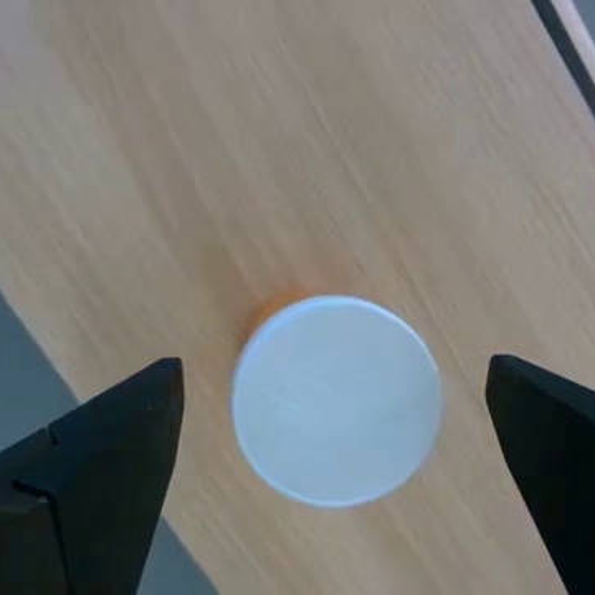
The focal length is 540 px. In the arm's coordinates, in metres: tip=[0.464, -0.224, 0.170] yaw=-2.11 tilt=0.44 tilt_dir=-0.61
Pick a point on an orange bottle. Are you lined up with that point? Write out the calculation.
Orange bottle: pixel (336, 397)
Spot straight below the gripper: (348, 386)
Offset right in the picture ≈ -0.002 m
Offset up in the picture ≈ -0.002 m
Picture right, in the arm's axes = (cos(yaw), sin(yaw)) = (cos(-2.11), sin(-2.11)) = (-0.513, -0.858)
Picture up, in the arm's axes = (-sin(yaw), cos(yaw)) = (0.858, -0.513)
Move = offset right · picture right + offset up · picture up = -0.002 · (-0.513, -0.858) + (-0.002) · (0.858, -0.513) = (-0.001, 0.003) m
Goal = tip + move = (0.464, -0.224) + (-0.001, 0.003) = (0.463, -0.221) m
Distance to move = √((-0.001)² + 0.003²) = 0.003 m
Lined up (within 0.02 m)? 0.003 < 0.02, so yes
